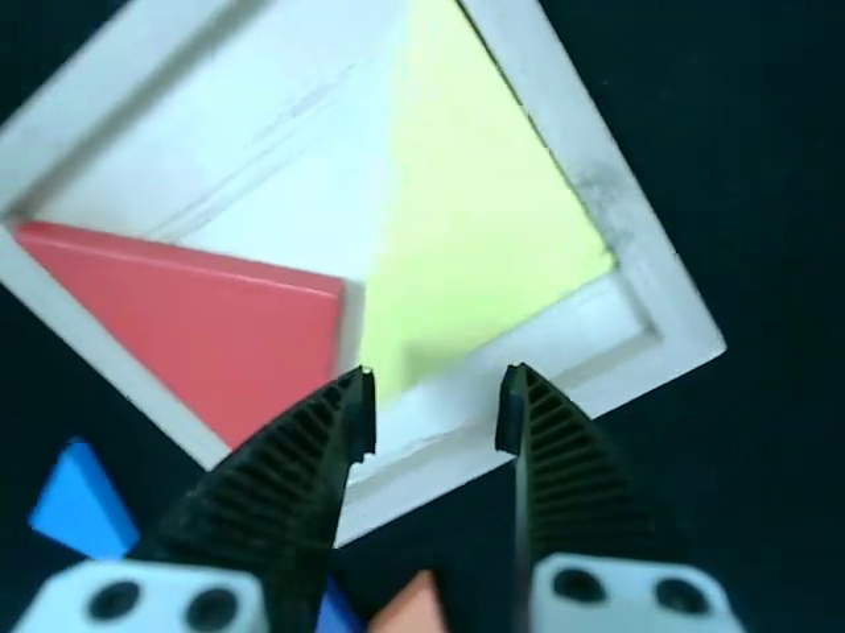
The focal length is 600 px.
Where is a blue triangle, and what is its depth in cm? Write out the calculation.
Position in the image: (81, 513)
Edges: (48, 481), (133, 522)
Apparent size = √((133 - 48)² + (522 - 481)²) = 94 px
Physical size ≈ 2.5 cm
Distance from the camera = focal length × physical size / apparent size = 600 × 2.5 / 94 = 16.0 cm
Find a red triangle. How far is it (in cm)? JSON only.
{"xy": [235, 332], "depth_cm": 13.8}
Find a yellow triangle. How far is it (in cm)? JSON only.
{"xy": [491, 238], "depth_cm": 12.9}
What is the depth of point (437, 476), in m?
0.158
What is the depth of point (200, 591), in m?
0.073
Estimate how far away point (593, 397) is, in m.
0.146
